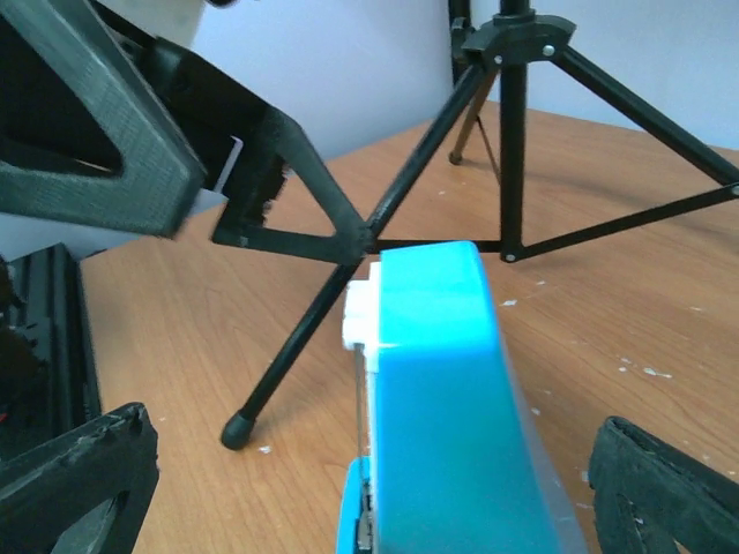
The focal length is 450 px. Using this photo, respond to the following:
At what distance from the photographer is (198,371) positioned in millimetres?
379

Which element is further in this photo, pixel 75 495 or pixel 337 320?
pixel 337 320

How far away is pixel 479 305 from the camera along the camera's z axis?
0.308 feet

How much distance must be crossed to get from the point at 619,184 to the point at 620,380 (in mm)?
288

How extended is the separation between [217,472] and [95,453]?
250 millimetres

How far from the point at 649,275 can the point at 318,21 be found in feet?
1.921

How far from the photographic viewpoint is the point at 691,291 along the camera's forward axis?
355 millimetres

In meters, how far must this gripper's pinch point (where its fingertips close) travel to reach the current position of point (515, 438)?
0.030

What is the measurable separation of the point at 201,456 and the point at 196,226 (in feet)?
1.200

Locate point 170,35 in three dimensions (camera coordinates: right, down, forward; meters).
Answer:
(-0.074, -0.089, 0.166)

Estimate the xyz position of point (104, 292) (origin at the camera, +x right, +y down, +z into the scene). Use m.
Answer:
(-0.299, 0.020, 0.506)

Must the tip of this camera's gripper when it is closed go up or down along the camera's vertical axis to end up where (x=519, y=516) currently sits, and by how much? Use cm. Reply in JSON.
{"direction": "down", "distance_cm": 2.4}

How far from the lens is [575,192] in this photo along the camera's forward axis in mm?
506

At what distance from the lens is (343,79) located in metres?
0.743

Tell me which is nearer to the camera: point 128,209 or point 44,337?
point 128,209

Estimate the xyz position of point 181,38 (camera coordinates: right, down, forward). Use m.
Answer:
(-0.071, -0.090, 0.170)

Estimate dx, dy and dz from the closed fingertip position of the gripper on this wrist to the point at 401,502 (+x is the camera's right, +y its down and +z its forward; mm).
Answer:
(6, 21, 10)

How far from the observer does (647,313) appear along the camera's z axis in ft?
1.128

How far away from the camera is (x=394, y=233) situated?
0.501 m

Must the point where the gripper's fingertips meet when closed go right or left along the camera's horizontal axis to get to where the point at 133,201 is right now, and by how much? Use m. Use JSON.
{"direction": "left", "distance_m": 0.049}

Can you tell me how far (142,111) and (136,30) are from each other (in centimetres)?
9.1

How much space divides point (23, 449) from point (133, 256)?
28.7 cm

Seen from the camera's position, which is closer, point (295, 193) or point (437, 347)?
point (437, 347)

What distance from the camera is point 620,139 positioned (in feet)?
1.946

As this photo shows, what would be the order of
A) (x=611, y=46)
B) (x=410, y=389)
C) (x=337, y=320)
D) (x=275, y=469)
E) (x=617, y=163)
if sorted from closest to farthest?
(x=410, y=389)
(x=275, y=469)
(x=337, y=320)
(x=617, y=163)
(x=611, y=46)

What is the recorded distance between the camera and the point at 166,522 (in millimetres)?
276

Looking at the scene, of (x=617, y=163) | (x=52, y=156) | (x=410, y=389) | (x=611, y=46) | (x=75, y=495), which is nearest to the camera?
(x=75, y=495)
